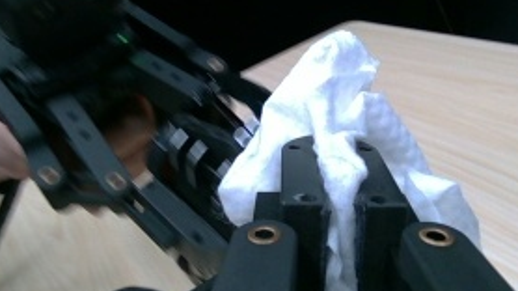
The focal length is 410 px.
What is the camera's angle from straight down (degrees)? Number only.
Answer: 58
